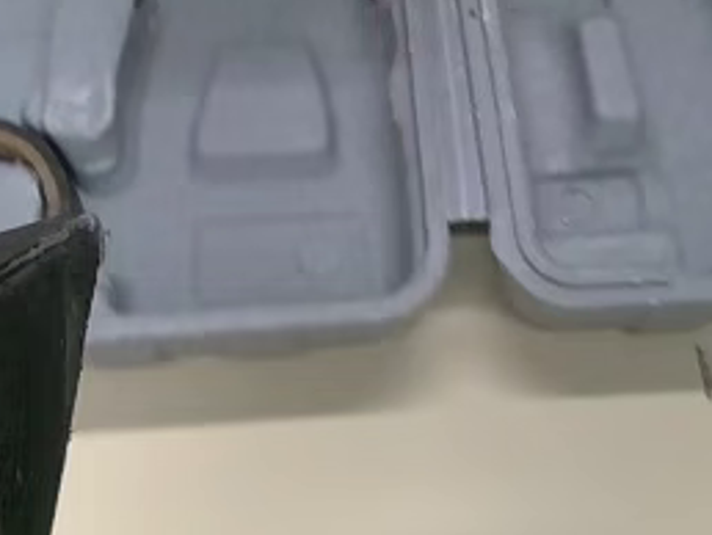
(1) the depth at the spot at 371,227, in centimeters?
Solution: 21.0
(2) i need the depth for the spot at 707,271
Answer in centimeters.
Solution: 20.6
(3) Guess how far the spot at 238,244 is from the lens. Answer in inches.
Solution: 8.2
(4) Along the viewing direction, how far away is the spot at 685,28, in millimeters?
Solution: 228
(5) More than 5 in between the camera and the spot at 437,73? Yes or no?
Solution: yes
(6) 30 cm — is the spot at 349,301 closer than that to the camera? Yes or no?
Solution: yes
